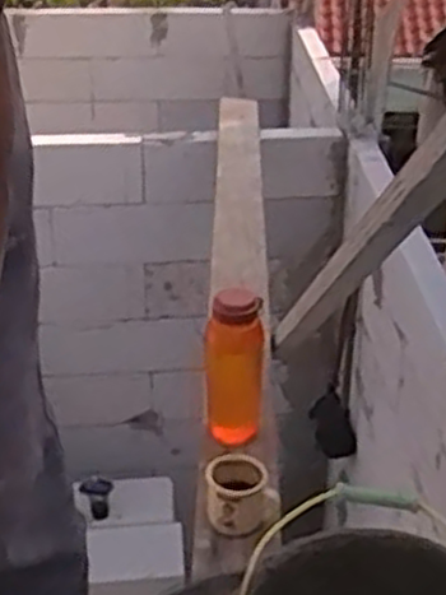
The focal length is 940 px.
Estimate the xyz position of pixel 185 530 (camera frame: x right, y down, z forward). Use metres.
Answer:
(-0.101, 0.627, 2.645)

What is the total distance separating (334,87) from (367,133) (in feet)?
1.399

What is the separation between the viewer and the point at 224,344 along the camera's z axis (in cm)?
132.3

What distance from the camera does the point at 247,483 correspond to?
47.18 inches

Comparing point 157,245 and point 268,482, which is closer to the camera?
point 268,482

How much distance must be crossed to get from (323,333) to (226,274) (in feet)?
2.893

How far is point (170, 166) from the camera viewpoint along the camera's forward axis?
2.577m

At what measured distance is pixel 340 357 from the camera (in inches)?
99.85

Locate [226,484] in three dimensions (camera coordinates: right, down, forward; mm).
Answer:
(4, 230, 1205)

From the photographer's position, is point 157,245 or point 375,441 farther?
point 157,245

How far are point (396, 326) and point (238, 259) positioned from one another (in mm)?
398

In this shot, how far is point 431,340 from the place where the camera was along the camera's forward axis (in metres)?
1.725

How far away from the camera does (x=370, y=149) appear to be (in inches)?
94.31

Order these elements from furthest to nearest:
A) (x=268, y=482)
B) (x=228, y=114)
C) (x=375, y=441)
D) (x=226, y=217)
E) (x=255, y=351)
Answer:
(x=228, y=114) → (x=375, y=441) → (x=226, y=217) → (x=255, y=351) → (x=268, y=482)

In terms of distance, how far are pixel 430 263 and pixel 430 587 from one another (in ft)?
3.465

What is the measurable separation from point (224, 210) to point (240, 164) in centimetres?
24.3

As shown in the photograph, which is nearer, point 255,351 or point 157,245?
point 255,351

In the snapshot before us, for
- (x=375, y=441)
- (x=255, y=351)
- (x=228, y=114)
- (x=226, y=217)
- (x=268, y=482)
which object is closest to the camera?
(x=268, y=482)

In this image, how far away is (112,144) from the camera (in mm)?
2599

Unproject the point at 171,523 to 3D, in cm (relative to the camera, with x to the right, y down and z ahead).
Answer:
(-14.1, 61.1, 266.7)

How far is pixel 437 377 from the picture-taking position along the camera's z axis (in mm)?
1714

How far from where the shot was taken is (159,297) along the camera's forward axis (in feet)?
8.852

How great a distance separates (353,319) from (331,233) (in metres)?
0.246
